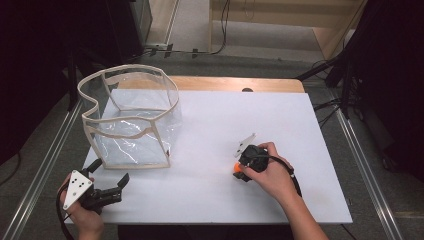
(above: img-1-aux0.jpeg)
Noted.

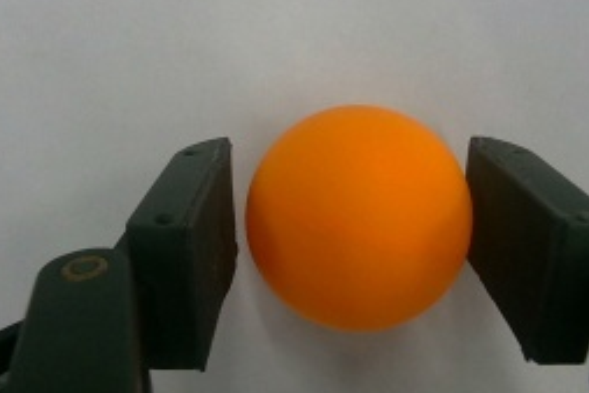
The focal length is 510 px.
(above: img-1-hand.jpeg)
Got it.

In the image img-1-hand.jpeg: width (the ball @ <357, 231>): 37 mm
